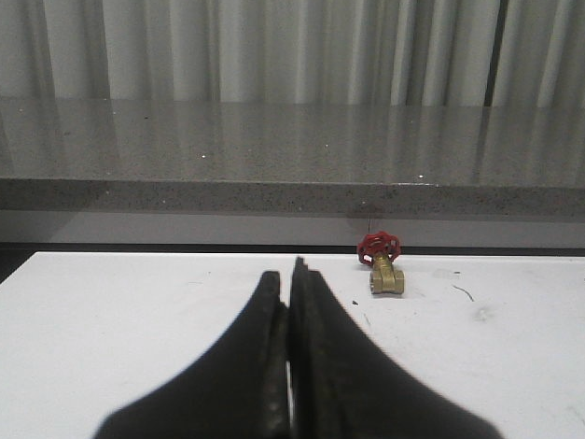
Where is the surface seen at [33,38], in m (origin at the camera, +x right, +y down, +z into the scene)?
(-0.603, -0.420, 1.055)

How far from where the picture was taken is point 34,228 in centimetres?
57.8

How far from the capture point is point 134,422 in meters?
0.059

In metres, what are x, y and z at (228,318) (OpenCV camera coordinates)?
(-0.063, 0.096, 0.455)

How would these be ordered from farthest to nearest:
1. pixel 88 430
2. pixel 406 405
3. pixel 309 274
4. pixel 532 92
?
pixel 532 92
pixel 88 430
pixel 309 274
pixel 406 405

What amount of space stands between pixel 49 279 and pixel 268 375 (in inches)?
20.35

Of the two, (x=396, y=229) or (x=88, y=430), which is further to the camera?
(x=396, y=229)

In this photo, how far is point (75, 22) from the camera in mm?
1025

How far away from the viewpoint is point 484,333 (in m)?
0.440

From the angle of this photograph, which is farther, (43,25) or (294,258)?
(43,25)

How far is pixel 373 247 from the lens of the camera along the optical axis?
21.01 inches

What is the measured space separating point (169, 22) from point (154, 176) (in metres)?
0.628

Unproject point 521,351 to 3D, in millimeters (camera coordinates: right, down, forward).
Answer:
(204, 117, 416)

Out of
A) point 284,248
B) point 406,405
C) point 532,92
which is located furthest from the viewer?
point 532,92

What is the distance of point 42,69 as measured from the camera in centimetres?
108.7

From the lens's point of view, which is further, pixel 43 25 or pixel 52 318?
pixel 43 25

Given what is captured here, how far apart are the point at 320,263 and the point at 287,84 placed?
642mm

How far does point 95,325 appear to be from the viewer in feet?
1.446

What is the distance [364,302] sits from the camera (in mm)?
486

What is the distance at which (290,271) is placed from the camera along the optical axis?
54.2 cm

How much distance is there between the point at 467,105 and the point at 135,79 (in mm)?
825

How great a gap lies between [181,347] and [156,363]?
2.6cm

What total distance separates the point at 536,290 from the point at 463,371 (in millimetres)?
180
